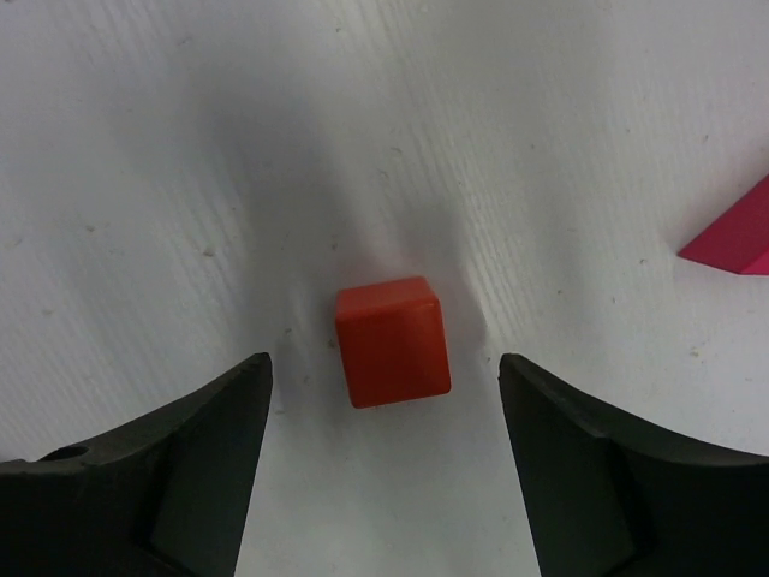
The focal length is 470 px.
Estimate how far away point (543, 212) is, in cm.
15.3
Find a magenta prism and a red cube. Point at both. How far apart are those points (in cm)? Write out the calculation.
Magenta prism: at (733, 235), depth ~ 14.8 cm
Red cube: at (393, 341), depth ~ 13.0 cm
Difference across the image ~ 11.2 cm
Depth difference = 14.8 - 13.0 = 1.8 cm
Straight-line distance = sqrt(difference across the image**2 + depth difference**2) = sqrt(11.2**2 + 1.8**2) = 11.3 cm
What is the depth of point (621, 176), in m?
0.151
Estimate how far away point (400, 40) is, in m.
0.136
